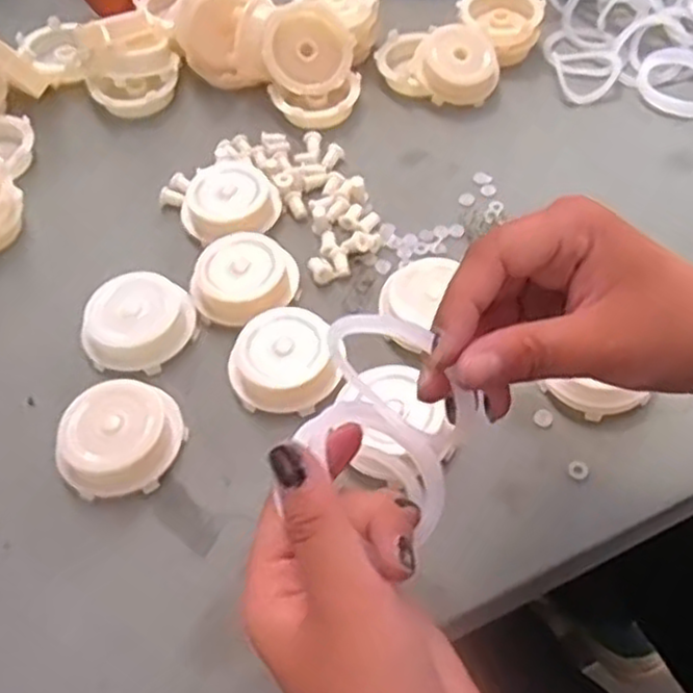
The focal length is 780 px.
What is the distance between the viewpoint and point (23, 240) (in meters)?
0.476

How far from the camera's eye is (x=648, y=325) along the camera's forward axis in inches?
9.90

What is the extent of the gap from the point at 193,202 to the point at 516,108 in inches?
8.93

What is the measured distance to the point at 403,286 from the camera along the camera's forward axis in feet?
1.315

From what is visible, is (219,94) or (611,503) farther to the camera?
(219,94)

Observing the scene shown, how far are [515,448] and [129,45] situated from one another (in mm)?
371

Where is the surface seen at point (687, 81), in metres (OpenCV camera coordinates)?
(0.237, -0.184, 0.517)

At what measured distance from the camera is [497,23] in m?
0.531

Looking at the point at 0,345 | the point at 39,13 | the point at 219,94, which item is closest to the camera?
the point at 0,345

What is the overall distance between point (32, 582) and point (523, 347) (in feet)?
0.810

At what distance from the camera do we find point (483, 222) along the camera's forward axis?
452 millimetres

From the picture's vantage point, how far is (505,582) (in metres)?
0.340

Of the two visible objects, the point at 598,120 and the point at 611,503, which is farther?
the point at 598,120

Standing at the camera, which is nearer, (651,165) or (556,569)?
(556,569)

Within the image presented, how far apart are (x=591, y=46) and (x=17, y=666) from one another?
510mm

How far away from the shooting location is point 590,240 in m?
0.258

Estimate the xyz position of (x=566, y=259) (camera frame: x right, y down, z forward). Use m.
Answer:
(0.075, -0.030, 0.259)

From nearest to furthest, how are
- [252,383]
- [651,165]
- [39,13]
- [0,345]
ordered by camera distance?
1. [252,383]
2. [0,345]
3. [651,165]
4. [39,13]

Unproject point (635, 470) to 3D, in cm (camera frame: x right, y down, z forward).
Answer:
(13.7, 5.9, 36.2)

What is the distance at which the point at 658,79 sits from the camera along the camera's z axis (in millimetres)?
518

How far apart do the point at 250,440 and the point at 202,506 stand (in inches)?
1.47

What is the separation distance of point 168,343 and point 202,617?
14.1cm

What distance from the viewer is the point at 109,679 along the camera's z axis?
1.114 ft
